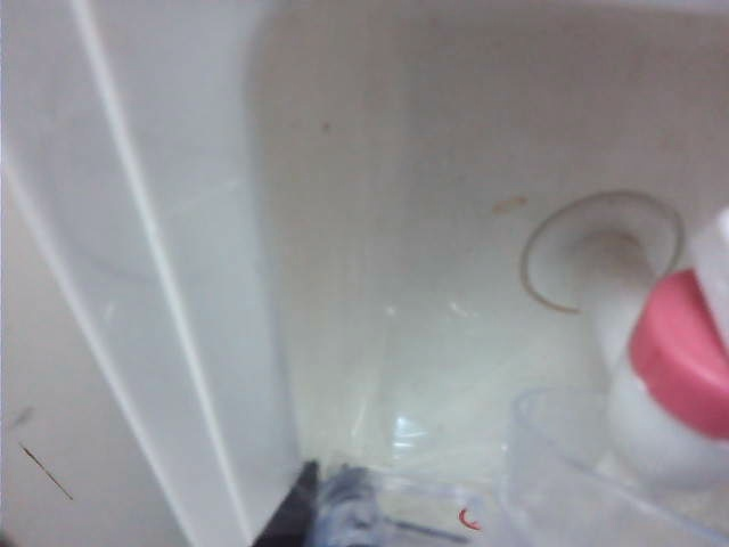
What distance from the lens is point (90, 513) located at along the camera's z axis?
211mm

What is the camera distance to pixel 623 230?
8.4cm

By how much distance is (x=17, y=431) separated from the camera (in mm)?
192

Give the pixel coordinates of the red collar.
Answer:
(684, 365)
